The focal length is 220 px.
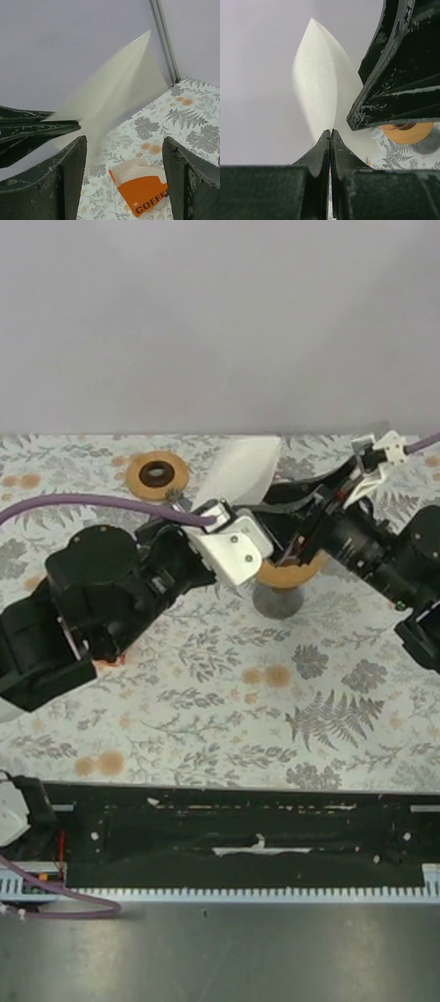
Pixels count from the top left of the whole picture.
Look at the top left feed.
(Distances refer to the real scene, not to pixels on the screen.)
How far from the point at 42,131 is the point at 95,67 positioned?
2.147ft

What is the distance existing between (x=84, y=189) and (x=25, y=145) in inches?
20.88

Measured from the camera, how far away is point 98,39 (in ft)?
2.47

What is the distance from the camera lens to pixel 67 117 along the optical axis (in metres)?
0.16

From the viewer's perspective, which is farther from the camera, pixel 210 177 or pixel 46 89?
pixel 46 89

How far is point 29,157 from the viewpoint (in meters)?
0.79

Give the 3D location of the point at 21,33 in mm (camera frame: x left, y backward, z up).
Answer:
(255, -644, 221)

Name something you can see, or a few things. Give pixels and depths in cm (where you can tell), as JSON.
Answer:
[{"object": "metal corner post", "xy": [163, 39], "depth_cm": 85.0}, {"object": "orange-and-white packet marked COFFEE", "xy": [141, 190], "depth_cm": 47.3}, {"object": "filter", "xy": [112, 86]}]

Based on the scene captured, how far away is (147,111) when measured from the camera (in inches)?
32.86

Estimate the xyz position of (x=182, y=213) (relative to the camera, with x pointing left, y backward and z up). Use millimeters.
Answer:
(-34, -97, -49)

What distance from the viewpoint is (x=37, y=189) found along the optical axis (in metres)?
0.07

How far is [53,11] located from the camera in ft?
2.17

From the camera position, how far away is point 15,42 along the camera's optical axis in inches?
25.39

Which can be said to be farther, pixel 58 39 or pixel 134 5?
pixel 134 5

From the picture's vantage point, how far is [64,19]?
0.68 metres

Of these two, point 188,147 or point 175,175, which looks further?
point 188,147

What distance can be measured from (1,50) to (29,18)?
0.401 ft

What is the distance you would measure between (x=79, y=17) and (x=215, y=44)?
0.45 meters
